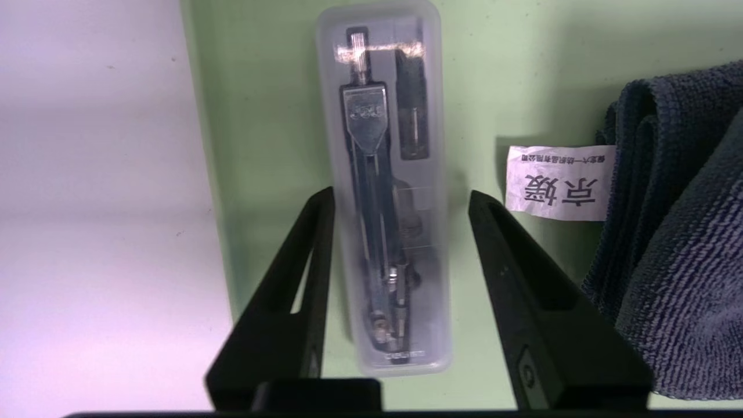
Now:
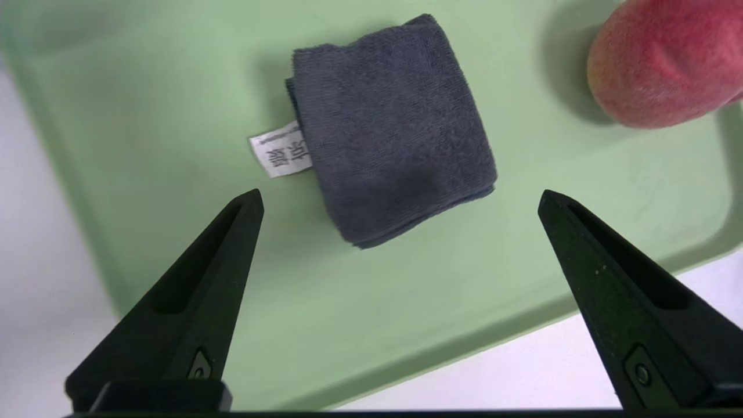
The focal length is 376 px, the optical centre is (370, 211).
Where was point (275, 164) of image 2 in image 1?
[530, 196]
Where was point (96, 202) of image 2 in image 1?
[236, 164]
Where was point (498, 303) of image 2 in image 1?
out of view
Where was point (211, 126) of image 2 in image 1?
[449, 103]
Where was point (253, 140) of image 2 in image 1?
[513, 151]
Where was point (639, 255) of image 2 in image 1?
on the gripper
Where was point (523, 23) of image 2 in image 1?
out of view
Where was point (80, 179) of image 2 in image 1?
[223, 121]
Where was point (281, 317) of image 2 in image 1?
[435, 385]
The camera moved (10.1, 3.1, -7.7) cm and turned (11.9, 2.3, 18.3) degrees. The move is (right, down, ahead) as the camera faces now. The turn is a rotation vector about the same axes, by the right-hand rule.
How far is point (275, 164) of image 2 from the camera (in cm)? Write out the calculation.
In image 1: (530, 196)
Lens distortion: small
Without the rotation = (530, 196) rotated by (-11.9, -2.3, -18.3) degrees = (512, 226)
Disparity in x = 512 − 275 = 237 px
Pixels from centre = 512 − 370 = 142 px
Depth = (focal length × move right − pixels from centre × move ahead) / disparity = (376 × 10.1 − 142 × (-7.7)) / 237 = (3797.6 − (-1093.4)) / 237 = 4891 / 237 = 20.6 cm
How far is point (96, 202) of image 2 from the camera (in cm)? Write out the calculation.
In image 1: (236, 164)
Lens distortion: small
Without the rotation = (236, 164) rotated by (-11.9, -2.3, -18.3) degrees = (222, 289)
Disparity in x = 222 − 96 = 126 px
Pixels from centre = 222 − 370 = -148 px
Depth = (focal length × move right − pixels from centre × move ahead) / disparity = (376 × 10.1 − (-148) × (-7.7)) / 126 = (3797.6 − 1139.6) / 126 = 2658 / 126 = 21.1 cm
